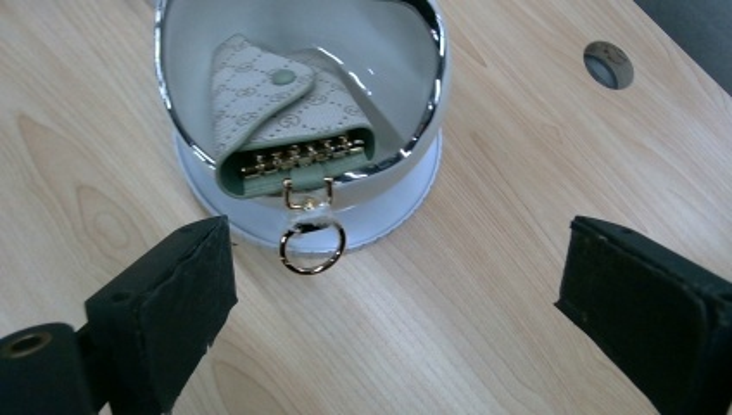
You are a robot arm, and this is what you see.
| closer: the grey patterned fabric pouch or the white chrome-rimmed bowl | The grey patterned fabric pouch. |
